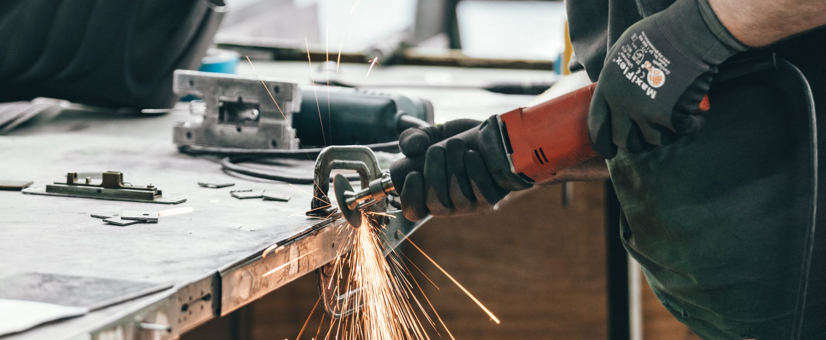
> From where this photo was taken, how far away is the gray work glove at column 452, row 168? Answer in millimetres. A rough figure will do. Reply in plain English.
The distance from the camera to the gray work glove at column 452, row 168 is 1054 mm.
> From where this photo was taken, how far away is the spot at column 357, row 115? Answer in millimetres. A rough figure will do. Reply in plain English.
The distance from the camera to the spot at column 357, row 115 is 1361 mm.
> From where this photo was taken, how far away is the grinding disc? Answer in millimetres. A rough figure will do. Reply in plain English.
The distance from the camera to the grinding disc is 1003 mm.
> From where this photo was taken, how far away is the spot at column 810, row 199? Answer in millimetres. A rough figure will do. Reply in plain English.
The distance from the camera to the spot at column 810, row 199 is 1002 mm.
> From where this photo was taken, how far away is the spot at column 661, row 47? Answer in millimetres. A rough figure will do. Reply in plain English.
The distance from the camera to the spot at column 661, row 47 is 976 mm.
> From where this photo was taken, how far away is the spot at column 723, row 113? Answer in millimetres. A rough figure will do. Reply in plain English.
The distance from the camera to the spot at column 723, row 113 is 1038 mm.
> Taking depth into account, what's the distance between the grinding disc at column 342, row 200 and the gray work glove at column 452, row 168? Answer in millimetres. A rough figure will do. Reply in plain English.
The grinding disc at column 342, row 200 and the gray work glove at column 452, row 168 are 120 mm apart.
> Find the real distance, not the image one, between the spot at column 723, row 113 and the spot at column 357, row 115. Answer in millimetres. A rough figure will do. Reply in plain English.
Measured in 3D, the distance from the spot at column 723, row 113 to the spot at column 357, row 115 is 493 mm.
